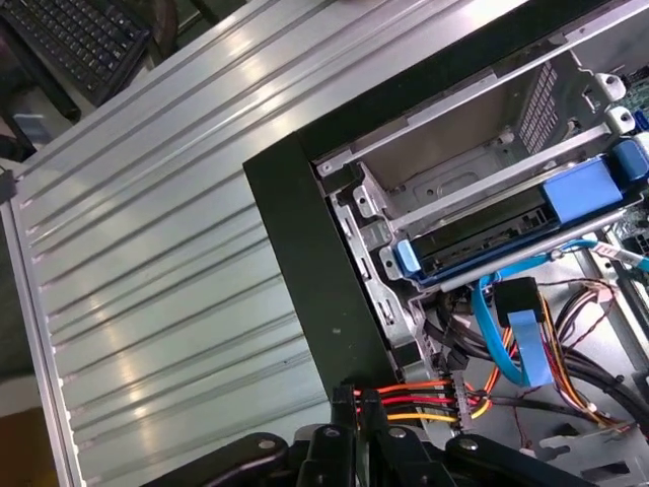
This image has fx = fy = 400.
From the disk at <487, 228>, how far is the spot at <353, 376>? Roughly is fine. about 4 in
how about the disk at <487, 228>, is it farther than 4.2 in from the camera yes
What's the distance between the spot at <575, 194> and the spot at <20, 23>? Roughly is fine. about 34 in
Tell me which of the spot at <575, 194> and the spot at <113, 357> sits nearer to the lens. the spot at <575, 194>
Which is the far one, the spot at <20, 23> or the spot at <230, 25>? the spot at <20, 23>
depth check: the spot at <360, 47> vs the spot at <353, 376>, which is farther the spot at <360, 47>
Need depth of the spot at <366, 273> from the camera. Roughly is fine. about 8 in
